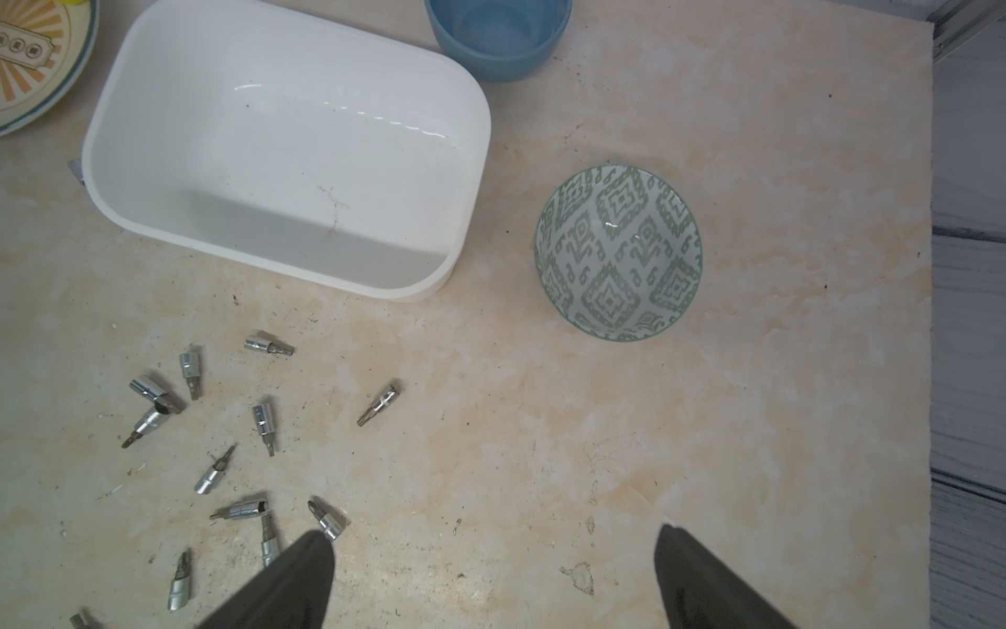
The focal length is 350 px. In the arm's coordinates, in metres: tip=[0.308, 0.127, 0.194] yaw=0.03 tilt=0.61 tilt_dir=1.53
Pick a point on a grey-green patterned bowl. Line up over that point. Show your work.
Grey-green patterned bowl: at (616, 234)
Going straight down, the gripper lands at: (487, 437)
Error right in the image ≈ 0.104 m
Error up in the image ≈ 0.151 m
Image right, in the arm's axes = (cos(yaw), sin(yaw)) = (cos(0.03), sin(0.03)) = (1.000, 0.030)
Image up, in the arm's axes = (-sin(yaw), cos(yaw)) = (-0.030, 1.000)
Move = error right × image right + error up × image up = 0.104 × (1.000, 0.030) + 0.151 × (-0.030, 1.000) = (0.099, 0.154) m
New position = tip + move = (0.308, 0.127) + (0.099, 0.154) = (0.407, 0.281) m
Distance to move = √(0.099² + 0.154²) = 0.183 m
Already lined up (within 0.02 m)? 0.183 ≥ 0.02, so no
